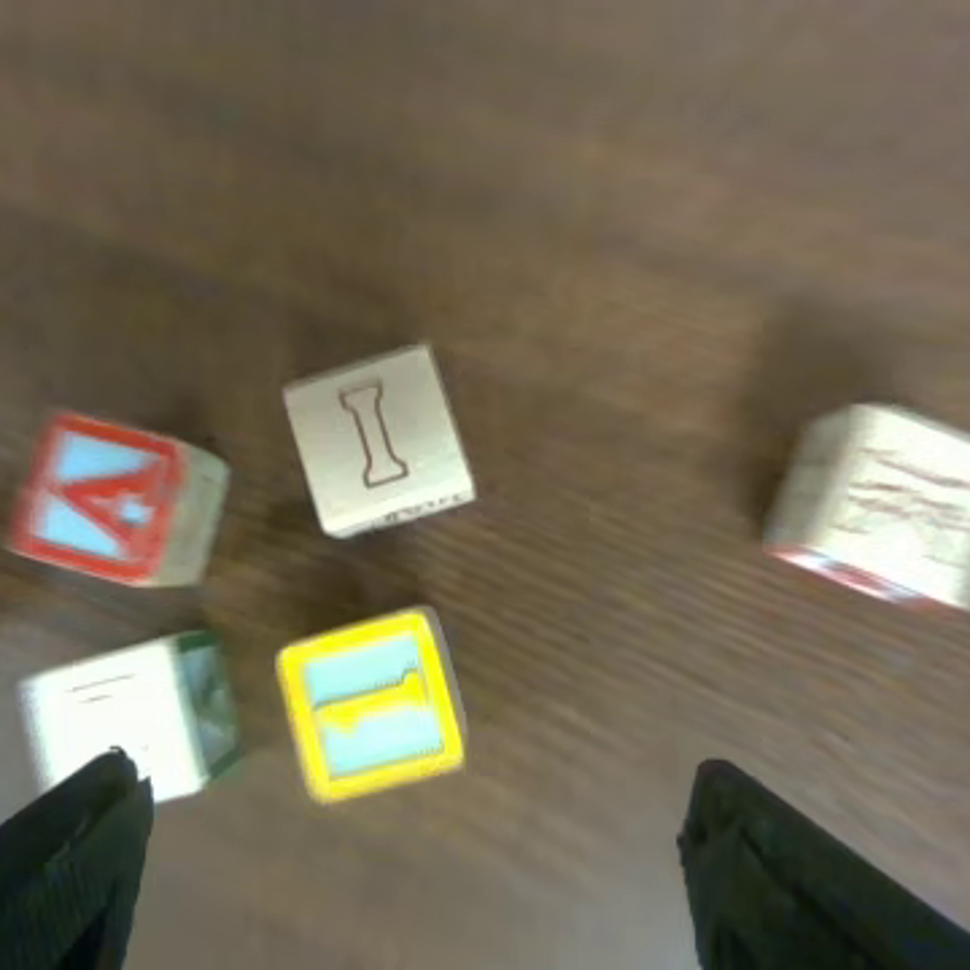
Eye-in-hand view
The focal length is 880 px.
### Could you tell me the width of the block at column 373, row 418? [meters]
0.030 meters.

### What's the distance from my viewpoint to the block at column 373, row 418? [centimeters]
17.1 centimeters.

